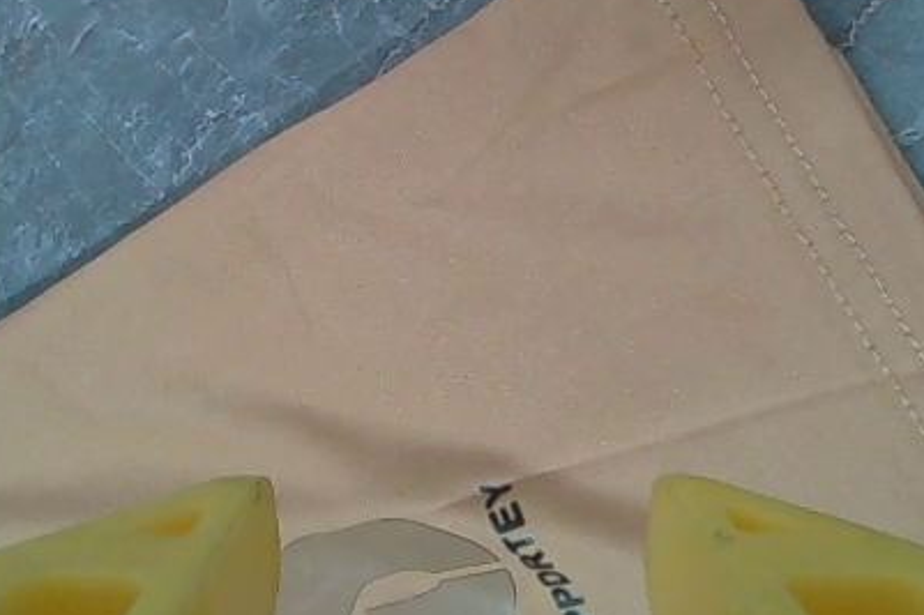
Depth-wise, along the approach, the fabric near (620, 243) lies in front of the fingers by 7.1 centimetres.
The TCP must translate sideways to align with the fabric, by 2.9 centimetres to the right.
